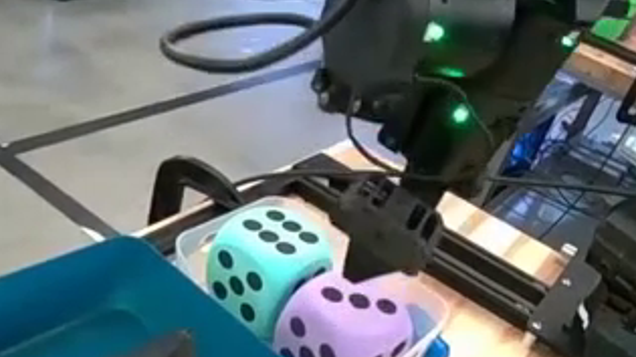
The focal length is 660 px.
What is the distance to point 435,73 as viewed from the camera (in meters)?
0.312

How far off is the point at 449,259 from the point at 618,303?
0.182 m

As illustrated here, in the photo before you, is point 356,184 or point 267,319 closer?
point 356,184

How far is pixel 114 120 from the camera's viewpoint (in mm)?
2582

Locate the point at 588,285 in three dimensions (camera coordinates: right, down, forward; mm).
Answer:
(293, 116, 688)

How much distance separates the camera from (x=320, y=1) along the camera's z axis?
450.4 centimetres

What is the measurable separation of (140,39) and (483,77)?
125.71 inches

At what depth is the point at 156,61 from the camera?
124.06 inches

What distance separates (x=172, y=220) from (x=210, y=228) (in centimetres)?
7.7

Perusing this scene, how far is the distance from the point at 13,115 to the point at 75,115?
214 millimetres

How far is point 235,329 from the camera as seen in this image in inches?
18.42

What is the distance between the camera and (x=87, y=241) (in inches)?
76.17

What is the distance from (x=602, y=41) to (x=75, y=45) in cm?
227.5

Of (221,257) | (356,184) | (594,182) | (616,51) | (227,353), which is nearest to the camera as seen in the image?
(356,184)

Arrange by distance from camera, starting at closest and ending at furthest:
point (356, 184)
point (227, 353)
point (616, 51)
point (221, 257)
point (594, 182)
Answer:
point (356, 184) → point (227, 353) → point (221, 257) → point (616, 51) → point (594, 182)

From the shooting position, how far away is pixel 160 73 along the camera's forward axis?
9.939 feet

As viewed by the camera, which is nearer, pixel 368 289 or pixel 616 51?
pixel 368 289

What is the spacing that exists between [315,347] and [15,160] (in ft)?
6.527

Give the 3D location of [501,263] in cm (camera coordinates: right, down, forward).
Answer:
(20.5, 9.5, 71.7)

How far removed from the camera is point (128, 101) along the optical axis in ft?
8.965

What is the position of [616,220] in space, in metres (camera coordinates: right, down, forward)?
(0.268, 0.038, 0.575)

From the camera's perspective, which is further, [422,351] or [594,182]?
[594,182]

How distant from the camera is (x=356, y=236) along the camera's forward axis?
34.0 cm
